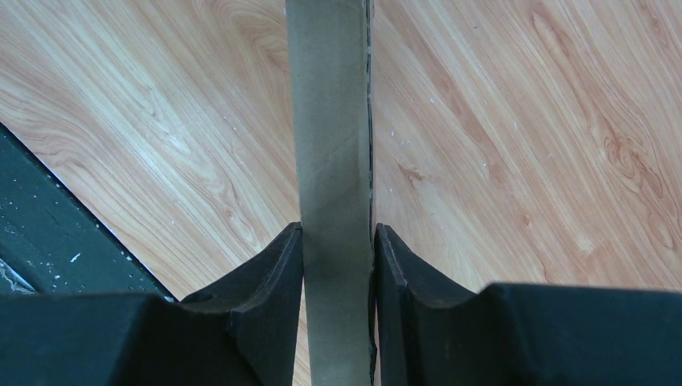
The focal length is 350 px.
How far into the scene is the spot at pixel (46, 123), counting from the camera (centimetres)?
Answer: Roughly 23.3 cm.
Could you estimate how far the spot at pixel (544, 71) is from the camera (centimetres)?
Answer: I'd say 27.6 cm.
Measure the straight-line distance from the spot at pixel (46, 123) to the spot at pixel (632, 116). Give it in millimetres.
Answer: Straight line: 457 mm.
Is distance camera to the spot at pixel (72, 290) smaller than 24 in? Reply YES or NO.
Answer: YES.
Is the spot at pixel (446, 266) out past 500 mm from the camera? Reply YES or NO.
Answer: NO.
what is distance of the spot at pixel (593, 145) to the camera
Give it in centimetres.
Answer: Somewhere near 29.3 cm.
